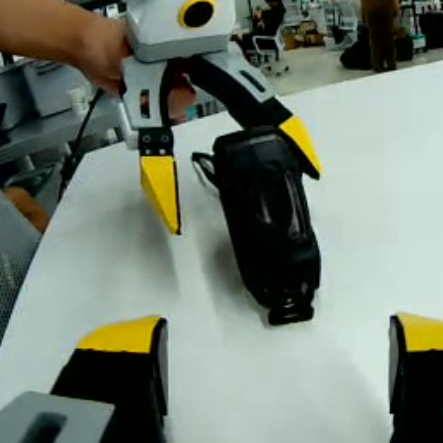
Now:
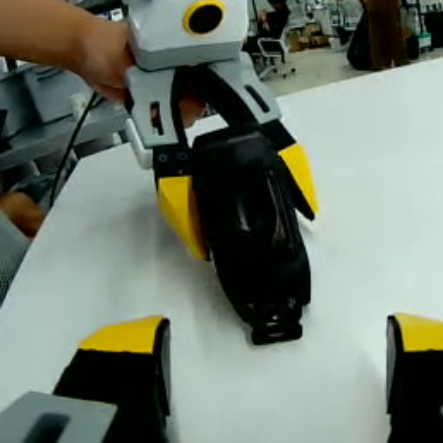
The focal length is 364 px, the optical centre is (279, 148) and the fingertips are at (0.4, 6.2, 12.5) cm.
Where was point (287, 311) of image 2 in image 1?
[300, 295]
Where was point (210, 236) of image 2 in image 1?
[231, 226]
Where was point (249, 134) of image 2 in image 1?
[267, 136]
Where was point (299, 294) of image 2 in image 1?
[311, 279]
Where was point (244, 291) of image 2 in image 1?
[260, 276]
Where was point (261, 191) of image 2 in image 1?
[280, 188]
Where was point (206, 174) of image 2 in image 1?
[228, 175]
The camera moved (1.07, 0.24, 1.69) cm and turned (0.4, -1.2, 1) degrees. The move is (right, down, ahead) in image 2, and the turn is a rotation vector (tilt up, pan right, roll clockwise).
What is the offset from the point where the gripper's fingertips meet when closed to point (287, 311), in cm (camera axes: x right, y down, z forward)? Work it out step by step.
In image 1: (300, 295)
Lens distortion: too large to triangulate
Depth by eye ≈ 15.7 cm
Right of the camera ≈ 0.3 cm
Down from the camera ≈ 7.6 cm
Offset = (right, down, depth) - fingertips = (0.3, 7.6, 15.7) - (0.4, 6.2, 12.5) = (-0.1, 1.4, 3.2) cm
Would closing now pinch that exact spot? no
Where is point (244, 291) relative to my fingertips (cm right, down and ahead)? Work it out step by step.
In image 1: (260, 276)
Lens distortion: small
With the camera's turn undone = (260, 276) rotated by (-0.4, 1.2, -1) degrees = (270, 279)
Parallax in x = 270 - 244 = 26 px
Pixels from centre = 270 - 279 = -9 px
Depth = (focal length * move right - pixels from centre * move ahead) / parallax = (364 * 1.07 - (-9) * 1.69) / 26 = (389.48 - (-15.21)) / 26 = 404.69 / 26 = 15.6 cm
Right of the camera ≈ -1.6 cm
Down from the camera ≈ 6.5 cm
Offset = (right, down, depth) - fingertips = (-1.6, 6.5, 15.6) - (0.4, 6.2, 12.5) = (-2.0, 0.3, 3.1) cm
Would closing now pinch that exact spot? no
